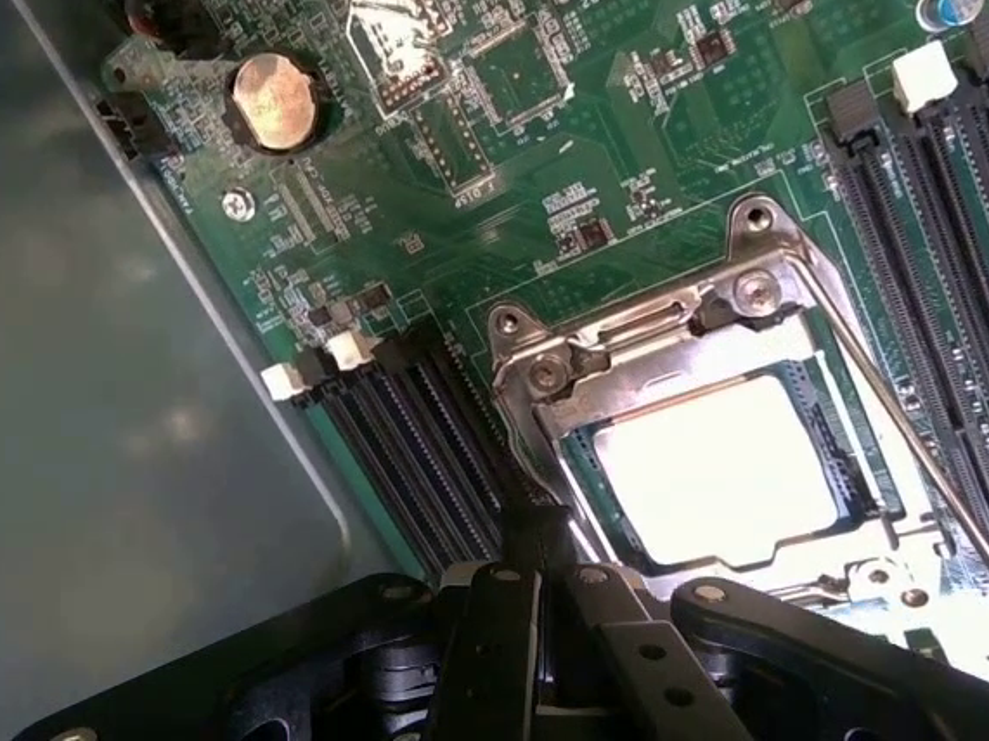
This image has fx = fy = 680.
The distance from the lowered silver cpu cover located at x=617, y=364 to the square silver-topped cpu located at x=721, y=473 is 0.032 m.
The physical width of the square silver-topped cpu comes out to 0.042 m.
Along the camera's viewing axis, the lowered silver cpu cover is 0.143 m out.
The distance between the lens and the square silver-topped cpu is 0.144 m.
